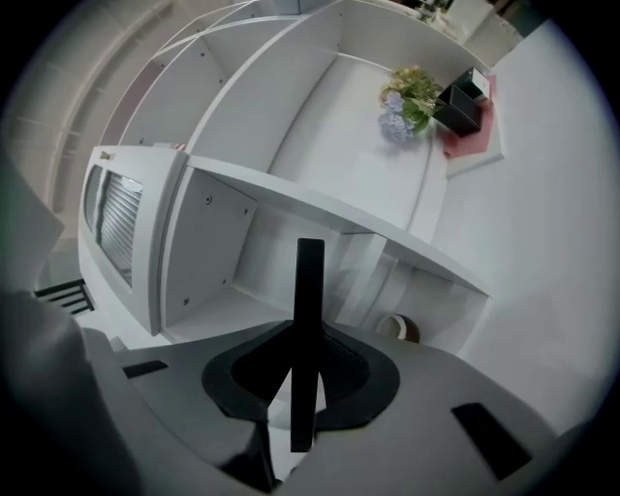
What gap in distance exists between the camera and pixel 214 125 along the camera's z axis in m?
0.151

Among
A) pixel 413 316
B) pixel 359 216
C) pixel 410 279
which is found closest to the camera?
pixel 359 216

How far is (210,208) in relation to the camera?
211 millimetres

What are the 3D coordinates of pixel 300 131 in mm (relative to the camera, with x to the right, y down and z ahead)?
(-28, -348, 370)

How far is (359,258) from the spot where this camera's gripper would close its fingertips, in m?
0.093

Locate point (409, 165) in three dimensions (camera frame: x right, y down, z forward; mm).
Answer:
(299, -248, 358)

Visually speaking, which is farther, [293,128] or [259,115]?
[293,128]

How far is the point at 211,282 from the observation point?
29.0cm

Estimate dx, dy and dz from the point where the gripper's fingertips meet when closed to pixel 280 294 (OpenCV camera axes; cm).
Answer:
(-7.8, 8.1, 30.0)

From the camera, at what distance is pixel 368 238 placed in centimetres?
15.6

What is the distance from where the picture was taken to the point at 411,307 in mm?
318

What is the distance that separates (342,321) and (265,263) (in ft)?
0.985

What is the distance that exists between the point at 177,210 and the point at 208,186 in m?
0.058

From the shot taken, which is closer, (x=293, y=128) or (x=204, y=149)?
(x=204, y=149)

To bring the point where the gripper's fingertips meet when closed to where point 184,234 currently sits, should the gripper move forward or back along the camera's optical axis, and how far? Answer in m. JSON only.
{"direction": "forward", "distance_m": 0.069}

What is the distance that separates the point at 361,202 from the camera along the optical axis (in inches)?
14.88

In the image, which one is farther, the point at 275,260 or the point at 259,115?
the point at 275,260

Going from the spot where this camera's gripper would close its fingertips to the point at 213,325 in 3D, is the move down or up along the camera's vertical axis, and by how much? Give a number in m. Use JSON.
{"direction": "down", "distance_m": 0.100}

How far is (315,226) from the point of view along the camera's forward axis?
386 millimetres

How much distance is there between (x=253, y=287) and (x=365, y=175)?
454 millimetres

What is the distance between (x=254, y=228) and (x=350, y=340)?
0.383 m

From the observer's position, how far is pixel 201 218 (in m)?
0.200

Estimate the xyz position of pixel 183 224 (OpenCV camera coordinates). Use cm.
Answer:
(-17.8, -3.3, 16.7)

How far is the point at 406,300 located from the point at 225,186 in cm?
49.4

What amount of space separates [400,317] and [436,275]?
0.431ft

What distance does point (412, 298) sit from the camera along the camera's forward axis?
32.8 cm

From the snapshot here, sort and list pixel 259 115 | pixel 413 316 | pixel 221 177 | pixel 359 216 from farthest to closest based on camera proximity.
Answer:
1. pixel 413 316
2. pixel 259 115
3. pixel 221 177
4. pixel 359 216
